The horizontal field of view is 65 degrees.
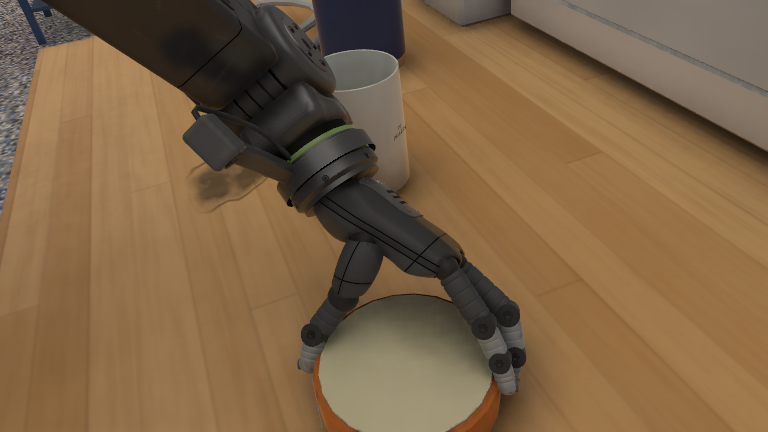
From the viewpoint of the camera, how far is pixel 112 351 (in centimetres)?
42.6

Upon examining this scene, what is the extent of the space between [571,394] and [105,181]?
492mm

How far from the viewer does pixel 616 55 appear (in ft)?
2.093

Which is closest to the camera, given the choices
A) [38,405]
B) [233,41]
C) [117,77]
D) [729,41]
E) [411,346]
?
[233,41]

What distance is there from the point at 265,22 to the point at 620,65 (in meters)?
0.435

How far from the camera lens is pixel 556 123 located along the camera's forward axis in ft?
1.976

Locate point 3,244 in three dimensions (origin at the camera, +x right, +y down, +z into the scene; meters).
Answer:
(-0.345, 0.026, 0.544)

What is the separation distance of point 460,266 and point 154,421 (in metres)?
0.214

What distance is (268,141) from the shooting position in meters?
0.347

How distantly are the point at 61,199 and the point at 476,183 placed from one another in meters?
0.406

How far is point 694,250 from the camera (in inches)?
17.31

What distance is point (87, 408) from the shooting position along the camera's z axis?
1.275 ft

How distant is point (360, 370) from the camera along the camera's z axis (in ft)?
1.134

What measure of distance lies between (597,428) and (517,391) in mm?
53

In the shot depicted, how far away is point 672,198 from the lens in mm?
489

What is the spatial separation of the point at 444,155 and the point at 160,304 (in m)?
0.288

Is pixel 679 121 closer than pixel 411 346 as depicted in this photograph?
No

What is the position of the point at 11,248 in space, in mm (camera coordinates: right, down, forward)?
(-334, 29, 538)

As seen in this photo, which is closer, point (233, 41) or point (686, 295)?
point (233, 41)

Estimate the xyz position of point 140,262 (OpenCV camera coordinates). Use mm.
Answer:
(-204, 39, 501)

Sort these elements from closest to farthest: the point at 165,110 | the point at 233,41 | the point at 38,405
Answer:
the point at 233,41 → the point at 38,405 → the point at 165,110

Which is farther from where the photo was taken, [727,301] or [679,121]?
[679,121]

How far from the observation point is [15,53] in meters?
3.851
